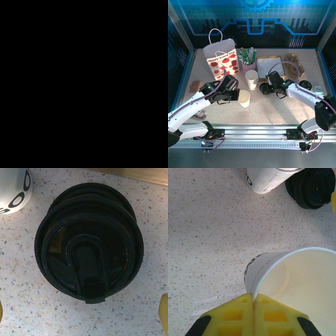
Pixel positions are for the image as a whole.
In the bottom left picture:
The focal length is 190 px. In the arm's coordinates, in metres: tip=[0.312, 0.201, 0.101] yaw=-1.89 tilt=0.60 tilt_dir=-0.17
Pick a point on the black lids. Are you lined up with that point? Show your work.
Black lids: at (88, 243)
Spot straight below the gripper: (85, 289)
Error right in the image ~ 0.003 m
Error up in the image ~ 0.034 m
Image right, in the arm's axes = (cos(yaw), sin(yaw)) = (cos(-1.89), sin(-1.89)) = (-0.314, -0.949)
Image up, in the arm's axes = (-sin(yaw), cos(yaw)) = (0.949, -0.314)
Move = error right * image right + error up * image up = 0.003 * (-0.314, -0.949) + 0.034 * (0.949, -0.314) = (0.031, -0.014) m
Target = tip + move = (0.312, 0.201) + (0.031, -0.014) = (0.343, 0.187) m
Distance to move = sqrt(0.031**2 + (-0.014)**2) = 0.034 m
Lined up (within 0.02 m)? 0.034 >= 0.02, so no
